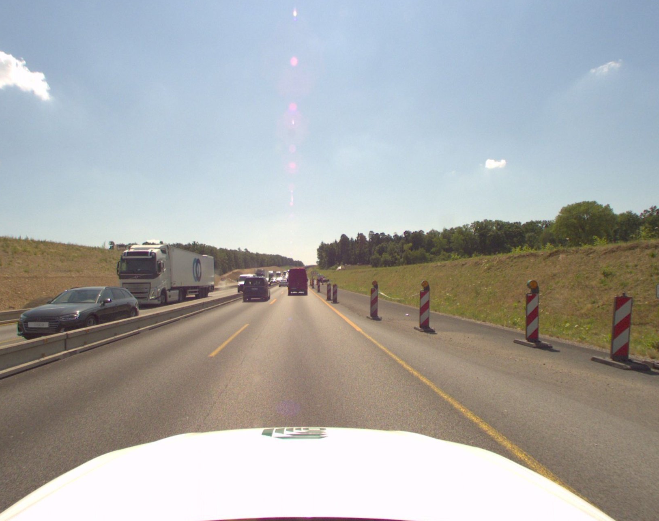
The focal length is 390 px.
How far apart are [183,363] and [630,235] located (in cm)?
1902

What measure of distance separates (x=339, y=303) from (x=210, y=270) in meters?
17.6

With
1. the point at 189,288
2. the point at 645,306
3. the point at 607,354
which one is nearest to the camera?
the point at 607,354

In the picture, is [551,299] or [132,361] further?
[551,299]

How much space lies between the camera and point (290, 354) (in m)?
8.03

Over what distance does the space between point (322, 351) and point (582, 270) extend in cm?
1510

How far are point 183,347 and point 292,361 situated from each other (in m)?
3.22

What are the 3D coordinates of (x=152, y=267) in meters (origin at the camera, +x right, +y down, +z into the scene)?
(-11.46, 0.41, 24.20)

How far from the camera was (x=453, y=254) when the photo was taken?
3717cm

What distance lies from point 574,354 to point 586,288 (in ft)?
32.3

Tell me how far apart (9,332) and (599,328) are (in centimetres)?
1908

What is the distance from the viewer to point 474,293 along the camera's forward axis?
81.4 feet

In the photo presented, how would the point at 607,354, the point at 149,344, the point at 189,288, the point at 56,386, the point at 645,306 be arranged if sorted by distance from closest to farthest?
the point at 56,386, the point at 607,354, the point at 149,344, the point at 645,306, the point at 189,288

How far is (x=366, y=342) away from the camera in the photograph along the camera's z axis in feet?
31.2

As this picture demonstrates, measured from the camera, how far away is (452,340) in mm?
10056

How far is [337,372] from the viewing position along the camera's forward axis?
6.41m

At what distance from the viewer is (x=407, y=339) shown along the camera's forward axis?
10.3 m

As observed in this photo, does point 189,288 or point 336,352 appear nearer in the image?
point 336,352

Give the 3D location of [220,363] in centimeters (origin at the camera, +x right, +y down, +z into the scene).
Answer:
(-205, 189, 705)

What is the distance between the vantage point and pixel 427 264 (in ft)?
141

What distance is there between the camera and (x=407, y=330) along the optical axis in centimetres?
1197

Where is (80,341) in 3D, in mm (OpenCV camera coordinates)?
(-5636, 1794, 8228)

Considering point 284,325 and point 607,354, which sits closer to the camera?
point 607,354
